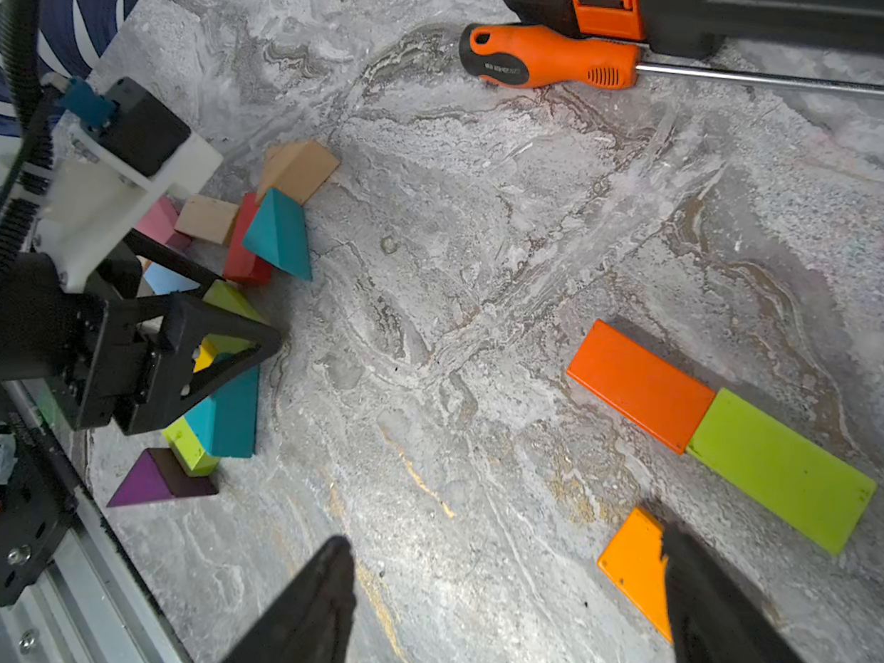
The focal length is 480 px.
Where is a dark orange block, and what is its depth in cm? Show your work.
Position in the image: (654, 394)
Endpoints: (623, 413), (658, 357)
Size in the image = √((658 - 623)² + (413 - 357)²) = 66 px
Real size ≈ 2.8 cm
Depth = focal length × real size / size in the image = 480 × 2.8 / 66 = 20.4 cm
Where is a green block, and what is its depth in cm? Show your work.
Position in the image: (758, 453)
Endpoints: (760, 502), (802, 436)
Size in the image = √((802 - 760)² + (502 - 436)²) = 78 px
Real size ≈ 2.9 cm
Depth = focal length × real size / size in the image = 480 × 2.9 / 78 = 17.8 cm
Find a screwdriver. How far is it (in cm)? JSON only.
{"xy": [521, 56], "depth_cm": 27.3}
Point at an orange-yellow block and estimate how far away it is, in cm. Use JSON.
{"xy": [630, 560], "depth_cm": 19.7}
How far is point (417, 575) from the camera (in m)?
0.238
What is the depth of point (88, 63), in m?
0.548
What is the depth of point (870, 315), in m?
0.203
